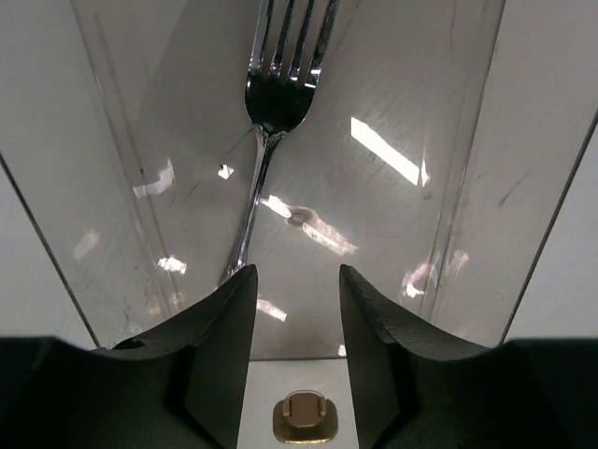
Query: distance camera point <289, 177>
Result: 16.8cm
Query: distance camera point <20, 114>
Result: 15.2cm
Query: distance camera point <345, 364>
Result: 24.5cm
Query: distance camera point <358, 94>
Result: 14.8cm
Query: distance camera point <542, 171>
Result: 16.9cm
